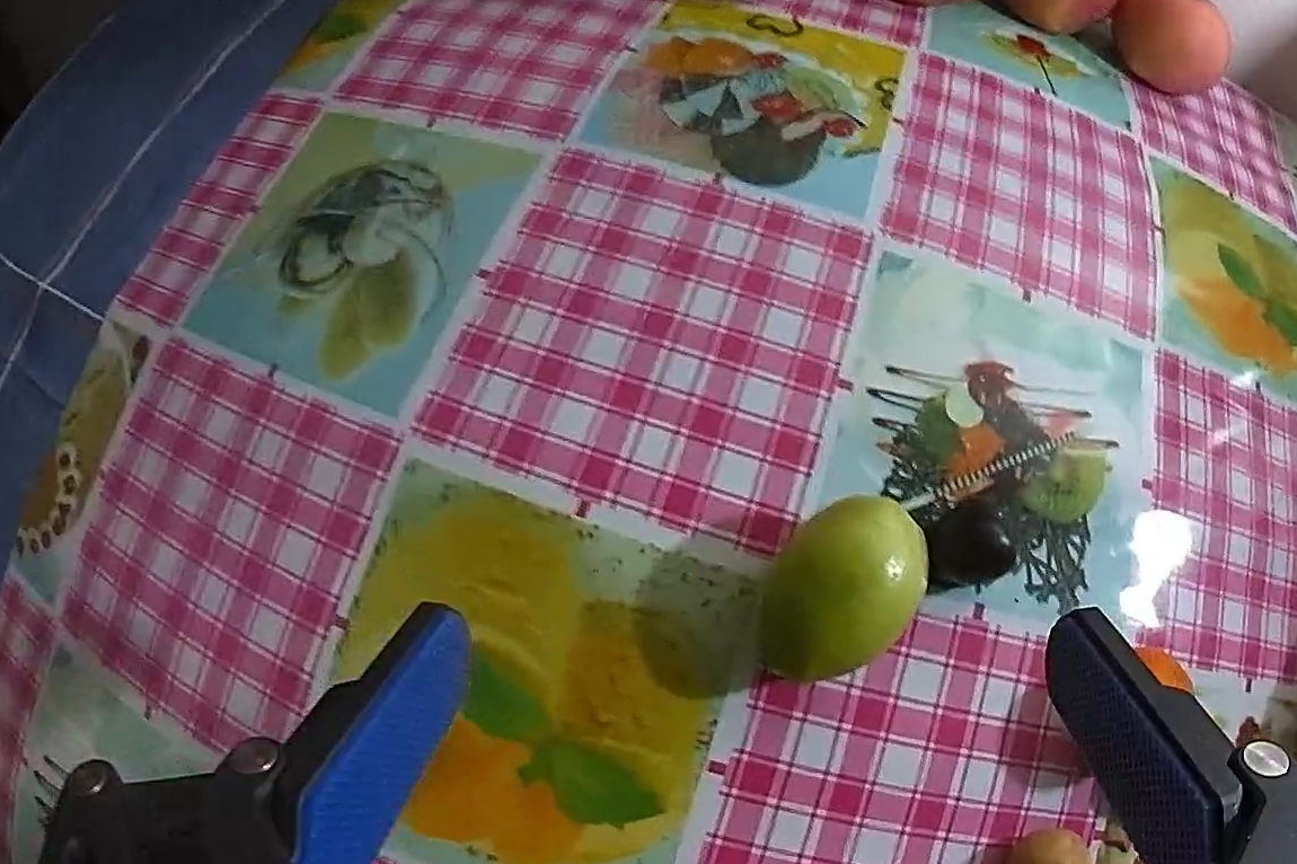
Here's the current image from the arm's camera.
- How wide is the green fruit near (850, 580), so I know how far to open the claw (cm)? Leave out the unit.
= 3.7
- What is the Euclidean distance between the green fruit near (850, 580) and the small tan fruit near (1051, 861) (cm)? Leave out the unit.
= 10.6
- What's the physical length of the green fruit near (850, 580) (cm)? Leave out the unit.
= 5.3
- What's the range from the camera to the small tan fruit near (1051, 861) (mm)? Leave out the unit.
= 152
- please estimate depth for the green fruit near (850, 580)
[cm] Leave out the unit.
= 16.5
